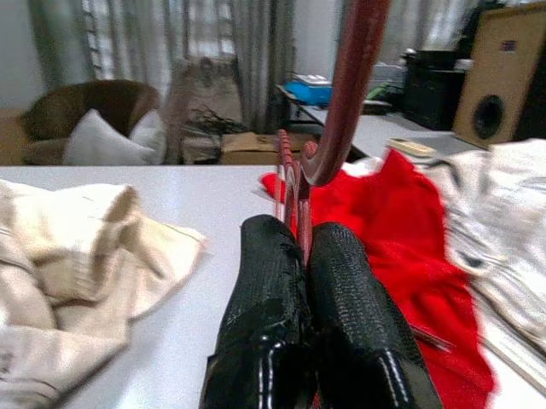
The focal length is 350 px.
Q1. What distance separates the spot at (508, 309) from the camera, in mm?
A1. ~331 mm

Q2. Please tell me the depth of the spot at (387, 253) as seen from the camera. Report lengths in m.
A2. ~0.357 m

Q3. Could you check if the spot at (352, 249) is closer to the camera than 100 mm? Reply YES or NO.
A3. YES

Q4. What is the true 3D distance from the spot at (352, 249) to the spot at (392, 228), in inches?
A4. ~12.9 in

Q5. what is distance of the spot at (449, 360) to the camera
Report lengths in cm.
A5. ~23.1 cm

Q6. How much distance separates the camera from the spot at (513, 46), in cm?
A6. ~83.7 cm

